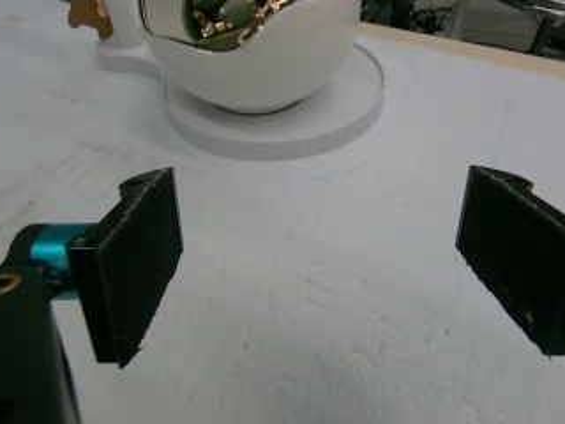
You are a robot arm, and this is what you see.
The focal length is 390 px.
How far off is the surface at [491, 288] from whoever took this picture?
around 9.5 cm
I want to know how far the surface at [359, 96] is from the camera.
around 26.8 cm
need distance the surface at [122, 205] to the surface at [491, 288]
around 9.1 cm
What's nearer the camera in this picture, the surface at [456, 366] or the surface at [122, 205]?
the surface at [122, 205]
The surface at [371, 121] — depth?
around 26.3 cm
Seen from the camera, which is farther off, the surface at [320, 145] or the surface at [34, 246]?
the surface at [320, 145]
